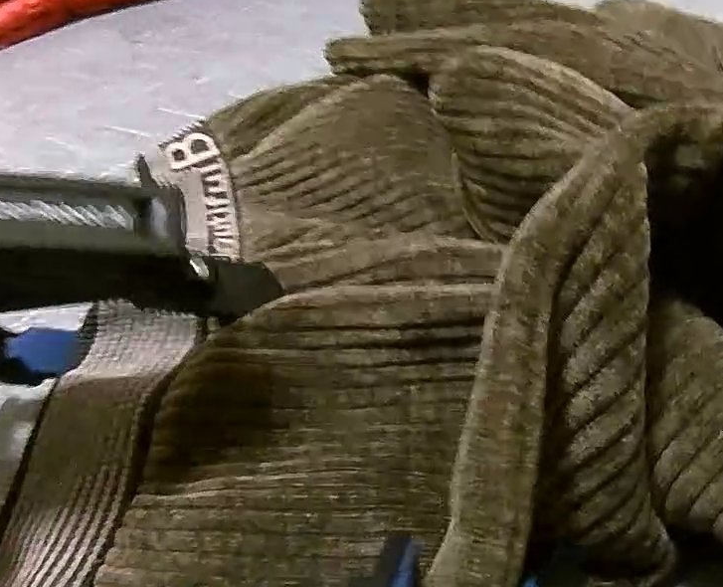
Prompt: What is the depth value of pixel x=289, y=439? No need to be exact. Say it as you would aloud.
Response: eight inches

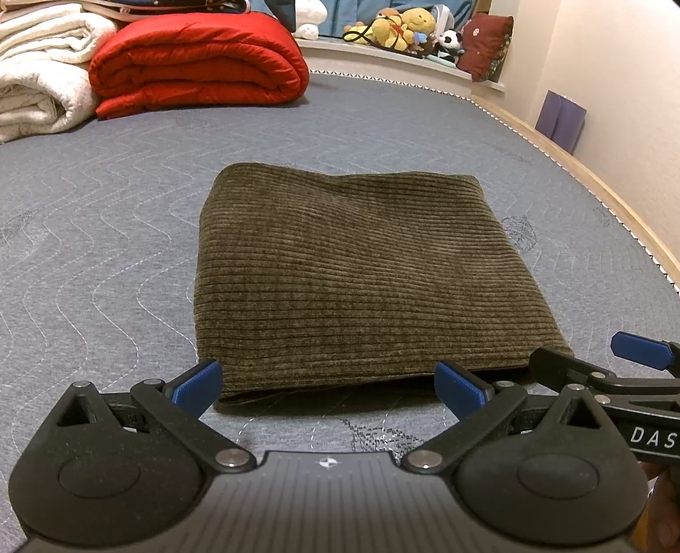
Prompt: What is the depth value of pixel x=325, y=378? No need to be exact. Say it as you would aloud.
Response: eight inches

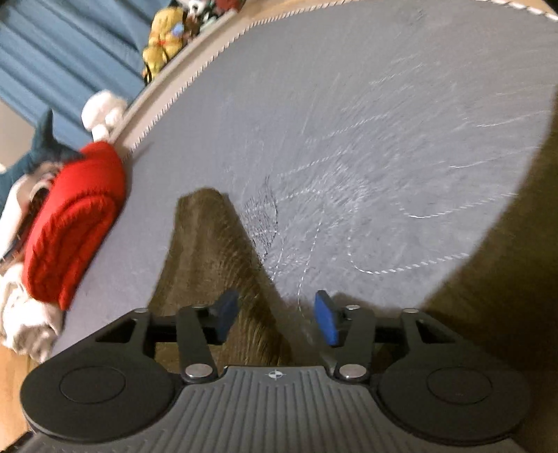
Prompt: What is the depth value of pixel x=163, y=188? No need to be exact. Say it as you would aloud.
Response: twenty-two inches

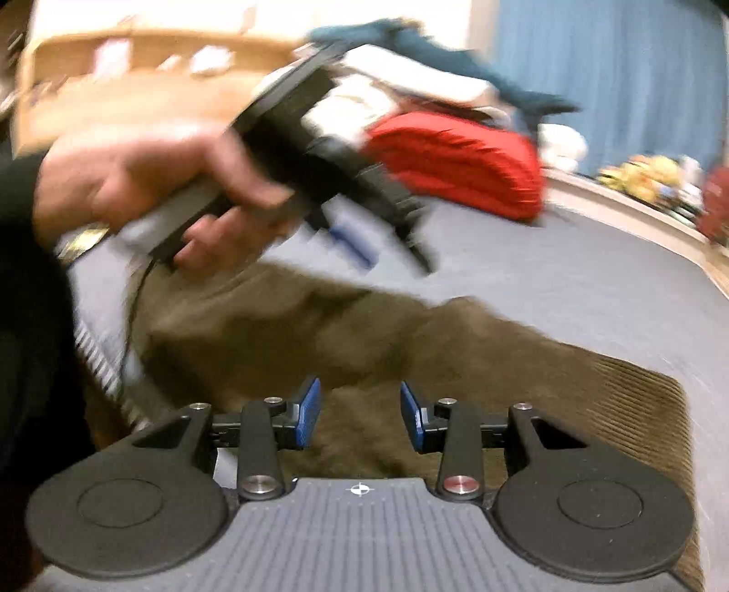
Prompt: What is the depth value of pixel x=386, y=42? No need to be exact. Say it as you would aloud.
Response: forty-two inches

